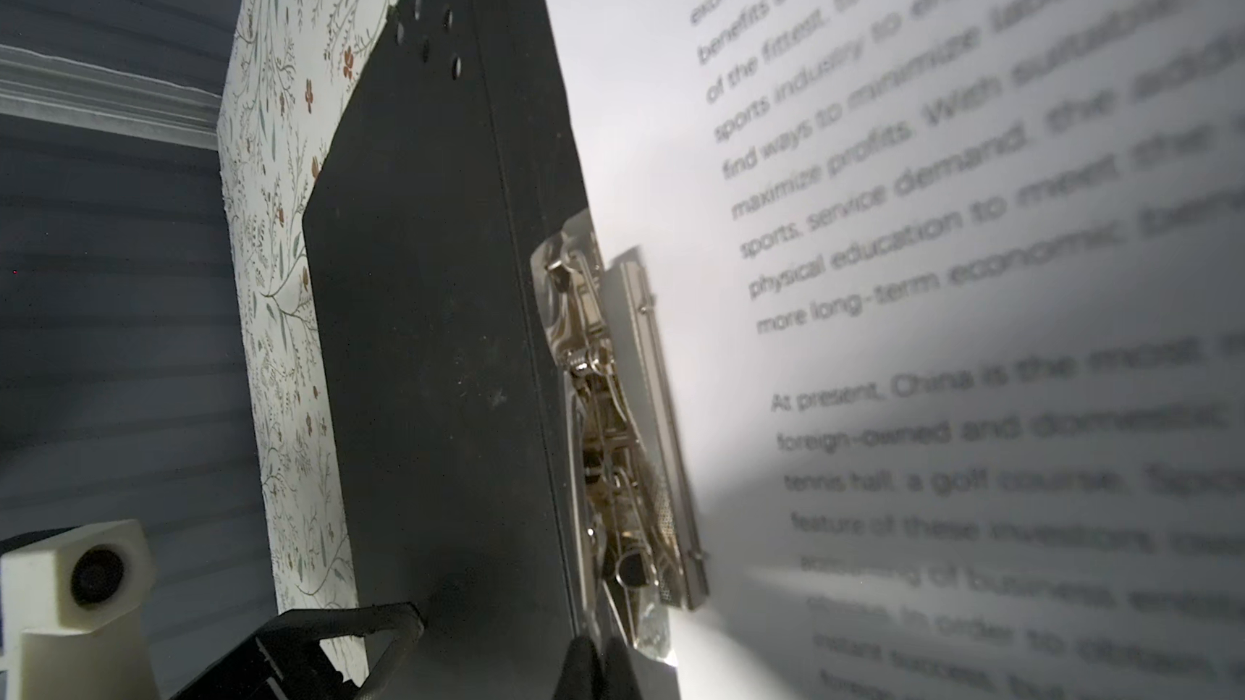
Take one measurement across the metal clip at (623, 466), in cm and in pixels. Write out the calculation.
True size ≈ 9.7 cm
Opposite edges: (589, 217), (650, 657)
Size in the image = sqrt((650 - 589)^2 + (657 - 217)^2) = 444 px
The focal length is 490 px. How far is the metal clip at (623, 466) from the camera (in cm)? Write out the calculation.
Depth = focal length * true size / size in the image = 490 * 9.7 / 444 = 10.7 cm
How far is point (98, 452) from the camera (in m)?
0.534
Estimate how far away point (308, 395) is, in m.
0.362
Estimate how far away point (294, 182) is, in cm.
33.2
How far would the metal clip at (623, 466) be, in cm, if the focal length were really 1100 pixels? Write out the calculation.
Depth = focal length * true size / size in the image = 1100 * 9.7 / 444 = 24.0 cm
